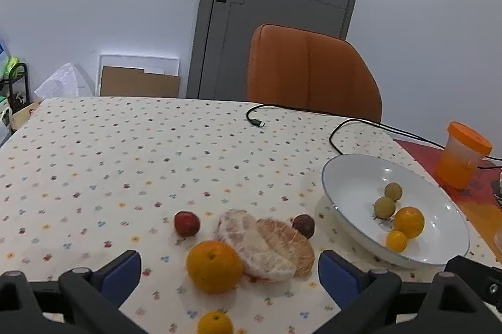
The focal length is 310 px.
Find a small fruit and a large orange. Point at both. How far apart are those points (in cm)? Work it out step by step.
Small fruit: pixel (214, 324), depth ≈ 18.8 cm
Large orange: pixel (214, 266), depth ≈ 21.8 cm
Difference across the image ≈ 3.3 cm
Depth difference = 21.8 - 18.8 = 3.0 cm
Straight-line distance = √(difference across the image² + depth difference²) = √(3.3² + 3.0²) = 4.5 cm
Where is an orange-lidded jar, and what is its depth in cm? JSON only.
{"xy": [467, 148], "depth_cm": 43.8}
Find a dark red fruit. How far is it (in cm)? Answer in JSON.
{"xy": [302, 223], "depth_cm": 29.2}
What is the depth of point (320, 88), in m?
0.78
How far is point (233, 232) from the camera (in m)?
0.27
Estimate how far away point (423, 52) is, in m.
1.05
